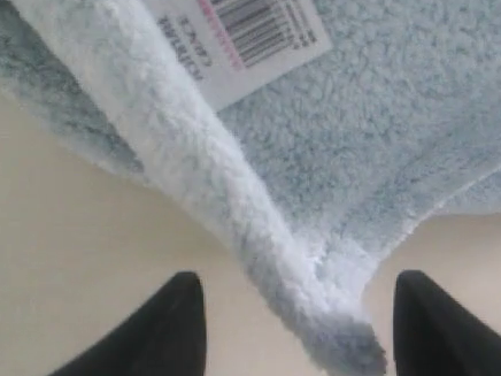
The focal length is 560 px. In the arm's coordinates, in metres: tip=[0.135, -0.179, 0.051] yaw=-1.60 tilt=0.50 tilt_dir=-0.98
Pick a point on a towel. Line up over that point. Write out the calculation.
Towel: at (320, 328)
Going straight down, the gripper lands at: (309, 338)
Error right in the image ≈ -0.002 m
Error up in the image ≈ 0.005 m
Image right, in the arm's axes = (cos(yaw), sin(yaw)) = (cos(-1.60), sin(-1.60)) = (-0.029, -1.000)
Image up, in the arm's axes = (-sin(yaw), cos(yaw)) = (1.000, -0.029)
Move = error right × image right + error up × image up = -0.002 × (-0.029, -1.000) + 0.005 × (1.000, -0.029) = (0.005, 0.002) m
Goal = tip + move = (0.135, -0.179) + (0.005, 0.002) = (0.140, -0.177) m
Length of the move = √(0.005² + 0.002²) = 0.005 m
Lined up already (within 0.02 m)? 0.005 < 0.02, so yes
